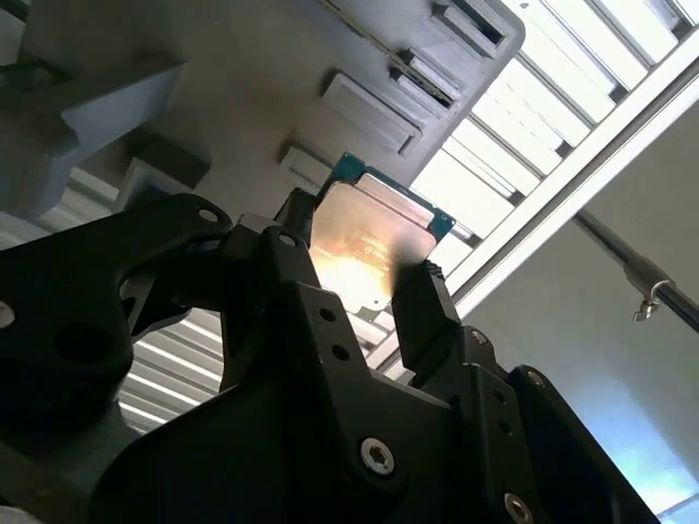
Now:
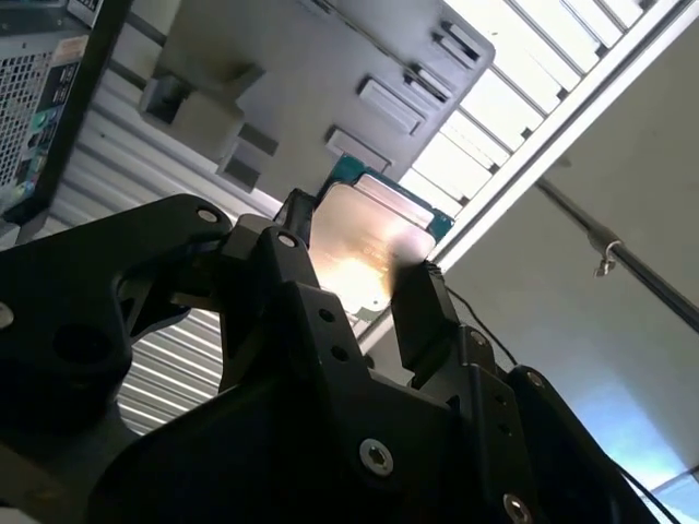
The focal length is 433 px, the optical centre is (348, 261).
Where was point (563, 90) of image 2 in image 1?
[619, 88]
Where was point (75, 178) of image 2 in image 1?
out of view
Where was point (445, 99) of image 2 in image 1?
[449, 103]
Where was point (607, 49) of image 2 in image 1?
[692, 27]
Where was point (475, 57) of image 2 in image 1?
[496, 38]
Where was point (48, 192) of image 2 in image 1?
out of view
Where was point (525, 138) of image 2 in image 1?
[563, 156]
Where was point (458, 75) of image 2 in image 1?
[469, 67]
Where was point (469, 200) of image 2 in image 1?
[481, 240]
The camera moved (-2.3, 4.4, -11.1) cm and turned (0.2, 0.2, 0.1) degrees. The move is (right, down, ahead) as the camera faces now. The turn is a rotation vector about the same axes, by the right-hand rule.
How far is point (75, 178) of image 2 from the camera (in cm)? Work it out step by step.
Match in image 1: out of view, so can't triangulate
Estimated depth ≈ 38.7 cm
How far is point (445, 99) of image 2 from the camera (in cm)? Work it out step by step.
Match in image 1: (449, 103)
Lens distortion: small
Corrected for the turn = (449, 103) rotated by (-0.2, -0.2, -0.1) degrees = (447, 105)
Shift in y = 105 − 99 = 6 px, too small to triangulate
Estimated depth ≈ 34.6 cm
